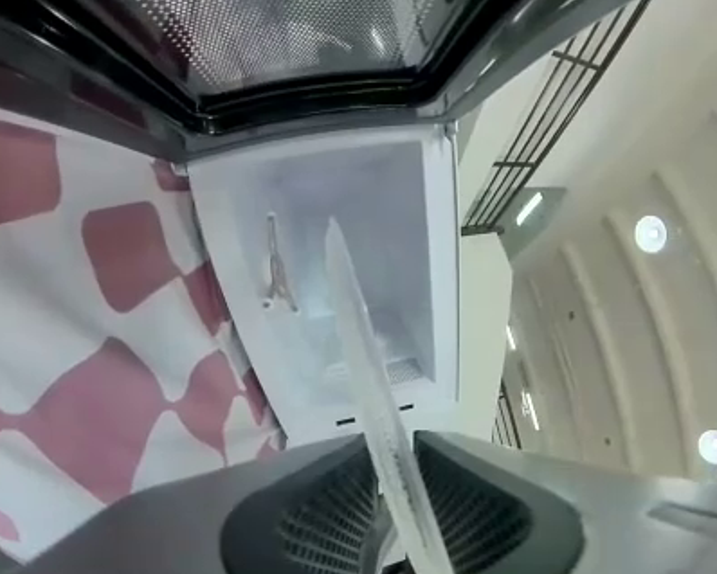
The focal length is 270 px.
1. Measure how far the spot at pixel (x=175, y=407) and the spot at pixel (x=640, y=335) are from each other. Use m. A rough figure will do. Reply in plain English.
The real-world distance between the spot at pixel (x=175, y=407) and the spot at pixel (x=640, y=335) is approximately 5.03 meters.
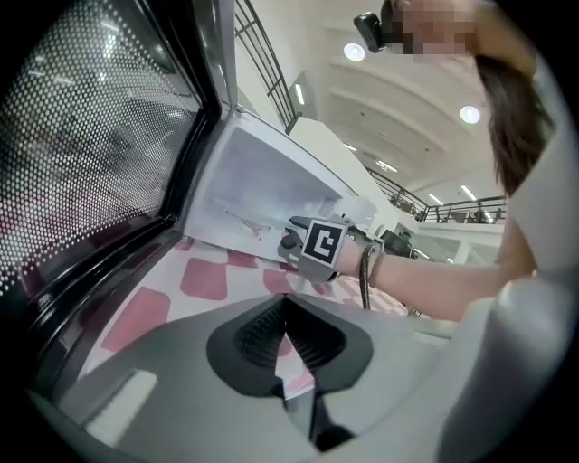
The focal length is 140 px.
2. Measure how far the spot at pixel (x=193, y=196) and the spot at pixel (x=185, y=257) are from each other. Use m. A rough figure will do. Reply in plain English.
The real-world distance between the spot at pixel (x=193, y=196) and the spot at pixel (x=185, y=257) is approximately 0.10 meters.
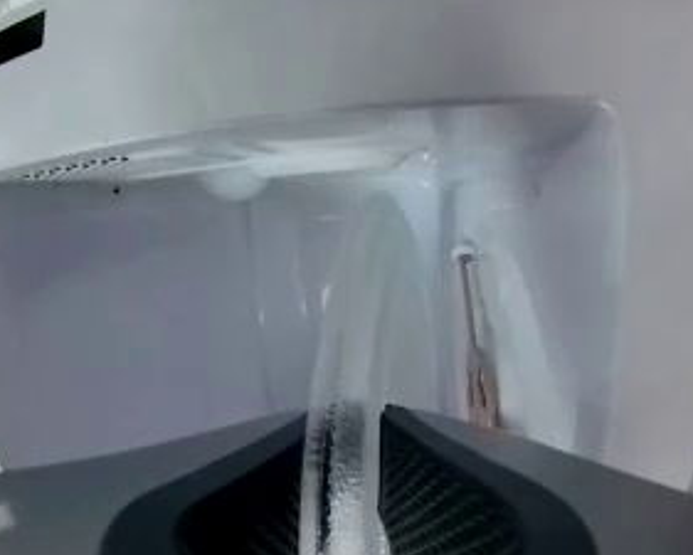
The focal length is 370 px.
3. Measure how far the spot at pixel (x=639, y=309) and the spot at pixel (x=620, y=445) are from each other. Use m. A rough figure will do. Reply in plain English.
The real-world distance between the spot at pixel (x=639, y=309) and the spot at pixel (x=620, y=445) is approximately 0.03 meters.
